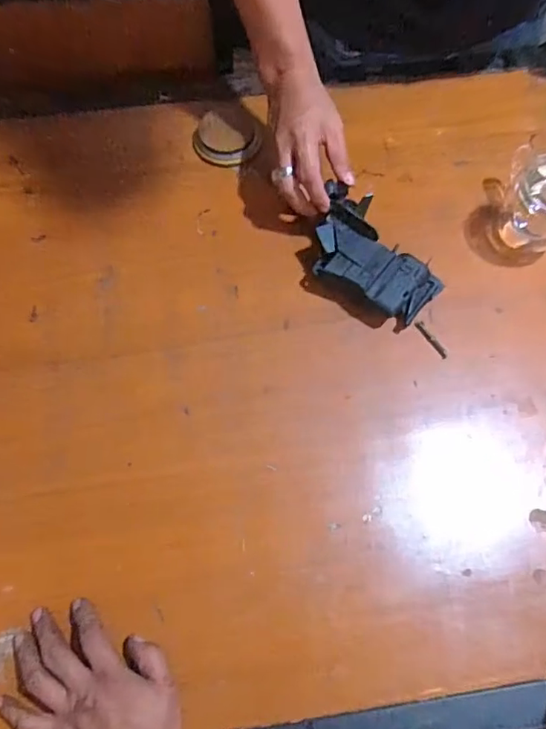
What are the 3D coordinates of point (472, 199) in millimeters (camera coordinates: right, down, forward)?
(251, -207, 682)

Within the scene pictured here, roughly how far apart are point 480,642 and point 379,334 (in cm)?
32.1

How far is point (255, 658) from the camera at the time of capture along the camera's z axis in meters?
0.478

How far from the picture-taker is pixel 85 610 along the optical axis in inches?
18.82

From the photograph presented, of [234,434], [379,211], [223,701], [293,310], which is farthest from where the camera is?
[379,211]

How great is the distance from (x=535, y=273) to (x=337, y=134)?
0.287m

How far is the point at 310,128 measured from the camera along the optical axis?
22.83 inches

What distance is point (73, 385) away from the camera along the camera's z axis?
22.66 inches

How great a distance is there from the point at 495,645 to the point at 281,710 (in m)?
0.207

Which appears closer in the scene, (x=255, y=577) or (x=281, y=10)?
(x=255, y=577)

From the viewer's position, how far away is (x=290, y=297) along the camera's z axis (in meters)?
0.621

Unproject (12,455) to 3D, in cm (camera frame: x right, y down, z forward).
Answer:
(-27.0, 9.4, 55.2)

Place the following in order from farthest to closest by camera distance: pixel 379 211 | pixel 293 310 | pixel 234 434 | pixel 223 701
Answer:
pixel 379 211 → pixel 293 310 → pixel 234 434 → pixel 223 701

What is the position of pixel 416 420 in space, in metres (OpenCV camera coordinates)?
(0.151, 0.059, 0.563)

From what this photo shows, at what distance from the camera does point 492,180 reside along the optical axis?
693 millimetres

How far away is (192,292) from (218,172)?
0.172 meters

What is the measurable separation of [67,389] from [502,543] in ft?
1.559

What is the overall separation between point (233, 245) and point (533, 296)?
36.2cm

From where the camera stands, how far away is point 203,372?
57.5 centimetres

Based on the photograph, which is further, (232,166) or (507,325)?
(232,166)

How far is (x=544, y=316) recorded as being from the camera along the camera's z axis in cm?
62.8

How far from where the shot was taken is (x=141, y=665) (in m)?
0.453

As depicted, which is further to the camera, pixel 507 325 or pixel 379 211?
pixel 379 211
